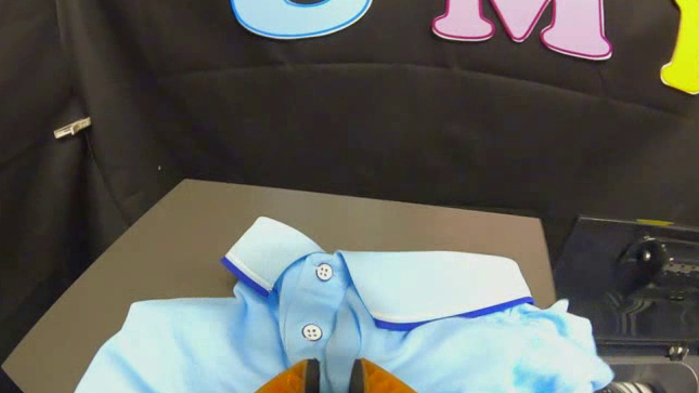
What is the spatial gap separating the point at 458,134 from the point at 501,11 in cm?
31.4

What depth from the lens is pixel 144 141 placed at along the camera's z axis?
0.804 m

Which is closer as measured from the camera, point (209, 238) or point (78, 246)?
point (209, 238)

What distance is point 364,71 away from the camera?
2.170 feet

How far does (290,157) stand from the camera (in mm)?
797

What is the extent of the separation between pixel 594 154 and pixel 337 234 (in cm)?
70.4

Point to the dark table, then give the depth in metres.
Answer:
(157, 251), 0.272 metres

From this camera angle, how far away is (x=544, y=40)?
0.554 metres

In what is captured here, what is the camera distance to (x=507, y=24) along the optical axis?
0.554 m

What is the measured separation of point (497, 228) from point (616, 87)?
62.0 centimetres

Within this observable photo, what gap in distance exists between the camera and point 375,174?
79.9 centimetres

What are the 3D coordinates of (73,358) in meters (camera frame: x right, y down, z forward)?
(-0.202, 0.131, 0.172)

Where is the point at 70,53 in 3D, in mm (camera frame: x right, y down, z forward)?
(-681, -431, 606)

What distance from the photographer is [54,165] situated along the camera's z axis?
0.663 meters

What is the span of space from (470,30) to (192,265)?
25.23 inches

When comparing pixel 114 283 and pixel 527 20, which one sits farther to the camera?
pixel 527 20

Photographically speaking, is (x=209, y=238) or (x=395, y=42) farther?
(x=395, y=42)

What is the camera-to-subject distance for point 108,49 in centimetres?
64.8

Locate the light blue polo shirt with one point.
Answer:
(179,361)
